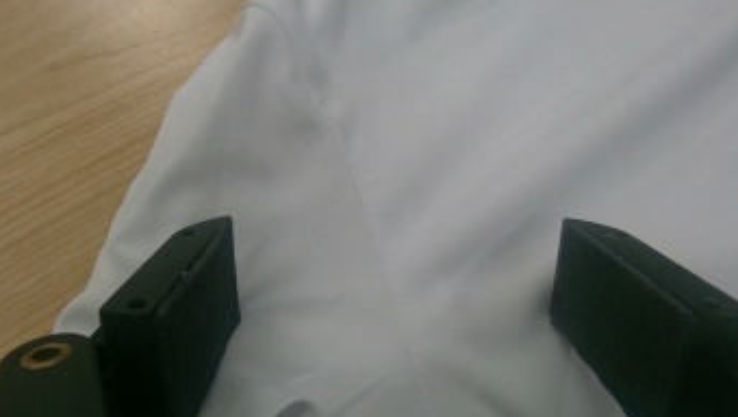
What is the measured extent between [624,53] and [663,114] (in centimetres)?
2.3

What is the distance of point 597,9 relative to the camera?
0.490 feet

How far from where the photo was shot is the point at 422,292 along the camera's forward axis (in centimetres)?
10.7

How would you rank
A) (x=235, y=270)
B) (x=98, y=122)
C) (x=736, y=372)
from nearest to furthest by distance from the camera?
(x=736, y=372) < (x=235, y=270) < (x=98, y=122)

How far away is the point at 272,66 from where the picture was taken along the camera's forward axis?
0.136 metres

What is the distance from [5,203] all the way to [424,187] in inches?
4.13

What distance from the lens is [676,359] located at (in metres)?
0.063

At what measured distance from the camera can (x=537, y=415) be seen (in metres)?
0.093

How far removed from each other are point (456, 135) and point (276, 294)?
0.204ft

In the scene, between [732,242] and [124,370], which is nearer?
[124,370]

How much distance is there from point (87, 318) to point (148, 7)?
0.322 ft

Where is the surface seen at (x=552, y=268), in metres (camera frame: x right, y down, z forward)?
(0.042, 0.014, 0.110)

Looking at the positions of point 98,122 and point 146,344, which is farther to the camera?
point 98,122

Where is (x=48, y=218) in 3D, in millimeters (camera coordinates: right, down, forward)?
(-79, 2, 113)

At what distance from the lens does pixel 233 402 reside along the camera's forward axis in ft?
0.278

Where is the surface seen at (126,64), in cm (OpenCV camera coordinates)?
(-7.1, -4.2, 13.6)

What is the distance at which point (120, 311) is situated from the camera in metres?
0.065

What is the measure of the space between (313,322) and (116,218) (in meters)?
0.056

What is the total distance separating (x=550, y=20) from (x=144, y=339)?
0.464ft

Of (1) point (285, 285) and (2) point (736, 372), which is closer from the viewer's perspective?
(2) point (736, 372)

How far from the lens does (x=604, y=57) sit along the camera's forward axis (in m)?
0.140

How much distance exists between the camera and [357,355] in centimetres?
10.0

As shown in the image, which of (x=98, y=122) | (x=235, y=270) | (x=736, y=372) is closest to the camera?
(x=736, y=372)
